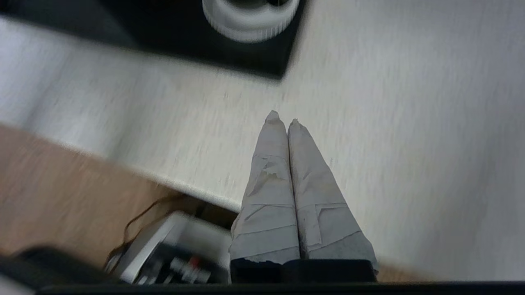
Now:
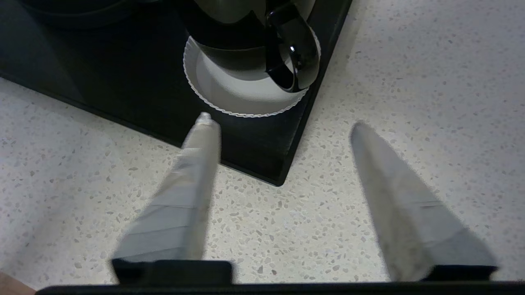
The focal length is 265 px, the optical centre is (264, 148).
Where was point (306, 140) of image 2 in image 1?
[298, 48]
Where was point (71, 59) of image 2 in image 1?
[121, 18]
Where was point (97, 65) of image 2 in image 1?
[139, 19]
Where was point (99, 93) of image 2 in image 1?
[145, 38]
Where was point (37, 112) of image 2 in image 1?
[106, 59]
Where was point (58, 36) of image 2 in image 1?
[108, 3]
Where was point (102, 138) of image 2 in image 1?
[153, 69]
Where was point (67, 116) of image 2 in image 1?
[126, 59]
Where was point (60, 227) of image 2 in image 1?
[138, 130]
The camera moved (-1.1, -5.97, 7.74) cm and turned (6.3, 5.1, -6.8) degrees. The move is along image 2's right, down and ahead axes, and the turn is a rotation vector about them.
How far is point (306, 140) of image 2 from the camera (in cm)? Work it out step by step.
In image 1: (298, 48)
Lens distortion: small
With the camera's turn undone = (298, 48) rotated by (-6.3, -5.1, 6.8) degrees = (283, 84)
Disparity in y = 84 - 140 = -56 px
Pixels from centre = 84 - 148 = -64 px
Depth = (focal length * move down - pixels from centre * move ahead) / disparity = (265 * (-5.97) - (-64) * 7.74) / (-56) = (-1582.05 - (-495.36)) / (-56) = -1086.69 / (-56) = 19.4 cm
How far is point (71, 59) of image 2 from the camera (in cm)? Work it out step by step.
In image 1: (121, 18)
Lens distortion: small
With the camera's turn undone = (121, 18) rotated by (-6.3, -5.1, 6.8) degrees = (112, 30)
Disparity in x = 112 - 71 = 41 px
Pixels from centre = 112 - 264 = -152 px
Depth = (focal length * move right - pixels from centre * move ahead) / disparity = (265 * (-1.1) - (-152) * 7.74) / 41 = (-291.5 - (-1176.48)) / 41 = 884.98 / 41 = 21.6 cm
